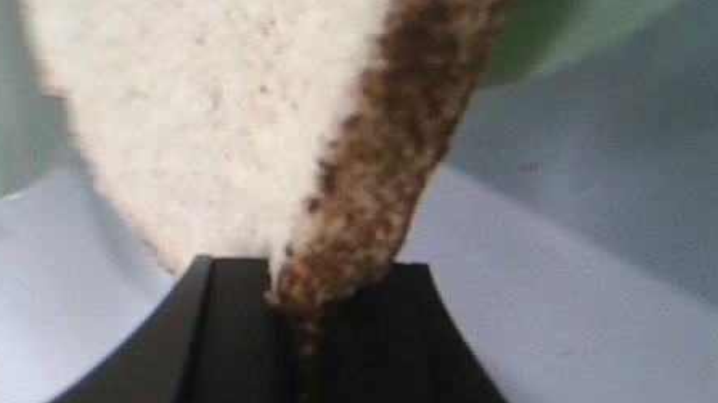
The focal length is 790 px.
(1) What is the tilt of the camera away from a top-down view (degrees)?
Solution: About 53 degrees.
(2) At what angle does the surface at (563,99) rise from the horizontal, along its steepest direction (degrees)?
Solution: About 0 degrees.
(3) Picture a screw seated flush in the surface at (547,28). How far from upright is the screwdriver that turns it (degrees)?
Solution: About 46 degrees.
